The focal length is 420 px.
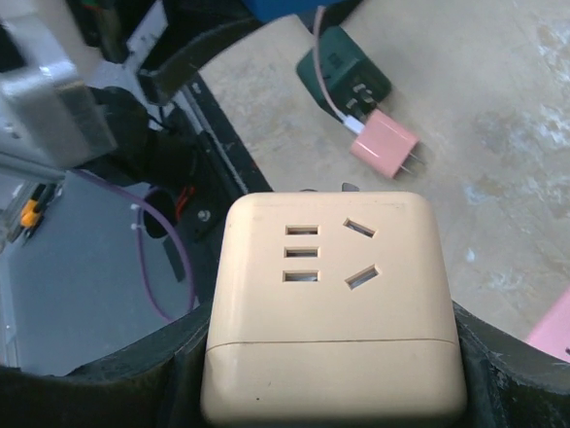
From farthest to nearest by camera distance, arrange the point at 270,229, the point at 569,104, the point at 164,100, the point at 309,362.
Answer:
the point at 569,104, the point at 164,100, the point at 270,229, the point at 309,362

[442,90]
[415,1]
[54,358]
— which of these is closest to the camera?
[442,90]

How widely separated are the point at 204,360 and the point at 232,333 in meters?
0.01

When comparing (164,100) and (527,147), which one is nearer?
(164,100)

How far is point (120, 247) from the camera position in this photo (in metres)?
0.61

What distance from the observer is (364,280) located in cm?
9.5

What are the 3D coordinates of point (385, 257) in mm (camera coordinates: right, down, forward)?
(24, 10, 98)

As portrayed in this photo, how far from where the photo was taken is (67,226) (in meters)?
0.74

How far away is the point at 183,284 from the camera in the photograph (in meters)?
0.51

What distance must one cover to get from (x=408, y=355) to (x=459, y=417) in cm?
1.7

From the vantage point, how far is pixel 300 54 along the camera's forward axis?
0.47 meters

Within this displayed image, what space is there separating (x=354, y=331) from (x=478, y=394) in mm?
29

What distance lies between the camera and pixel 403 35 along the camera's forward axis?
38.5cm

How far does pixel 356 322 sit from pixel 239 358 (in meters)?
0.03

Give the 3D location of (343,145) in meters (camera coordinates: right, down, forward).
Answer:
(0.057, -0.065, 0.402)

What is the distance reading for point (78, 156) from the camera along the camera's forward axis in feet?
0.56

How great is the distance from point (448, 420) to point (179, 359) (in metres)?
0.06

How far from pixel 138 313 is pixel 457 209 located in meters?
0.42

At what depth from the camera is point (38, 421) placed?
5.8 cm

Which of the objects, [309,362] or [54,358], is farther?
[54,358]

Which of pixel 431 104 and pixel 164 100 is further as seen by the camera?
pixel 431 104

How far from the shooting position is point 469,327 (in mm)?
102

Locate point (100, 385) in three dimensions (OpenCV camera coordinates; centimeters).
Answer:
(-2.8, 2.6, 6.7)
